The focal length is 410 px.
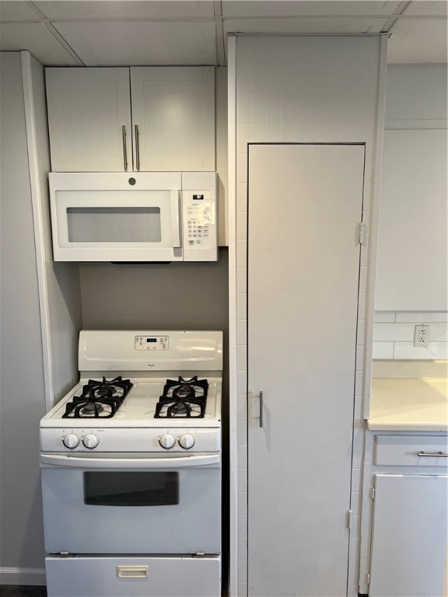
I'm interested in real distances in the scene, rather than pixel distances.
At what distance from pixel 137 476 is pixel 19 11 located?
1679mm

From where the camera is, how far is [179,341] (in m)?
2.01

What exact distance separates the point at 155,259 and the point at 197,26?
0.87m

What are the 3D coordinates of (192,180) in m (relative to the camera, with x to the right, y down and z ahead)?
(-0.13, -0.49, 1.71)

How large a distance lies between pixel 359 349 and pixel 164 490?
0.95 m

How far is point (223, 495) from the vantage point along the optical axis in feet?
7.25

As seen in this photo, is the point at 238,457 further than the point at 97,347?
No

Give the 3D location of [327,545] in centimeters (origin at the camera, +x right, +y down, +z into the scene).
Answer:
(43, 103, 170)

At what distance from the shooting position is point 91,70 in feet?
5.65

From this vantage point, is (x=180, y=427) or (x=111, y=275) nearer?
(x=180, y=427)

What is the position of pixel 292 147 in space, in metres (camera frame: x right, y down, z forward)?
(0.26, -0.56, 1.51)

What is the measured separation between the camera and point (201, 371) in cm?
202

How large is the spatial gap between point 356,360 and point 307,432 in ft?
1.15

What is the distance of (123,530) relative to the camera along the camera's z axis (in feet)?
5.31

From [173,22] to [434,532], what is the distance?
7.11 feet

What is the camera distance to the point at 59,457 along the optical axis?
1.56m

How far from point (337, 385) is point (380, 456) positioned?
34 centimetres

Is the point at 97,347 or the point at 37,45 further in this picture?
the point at 97,347

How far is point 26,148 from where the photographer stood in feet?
5.39

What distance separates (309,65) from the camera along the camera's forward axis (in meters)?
1.47

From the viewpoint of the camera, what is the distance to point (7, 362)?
1.75m
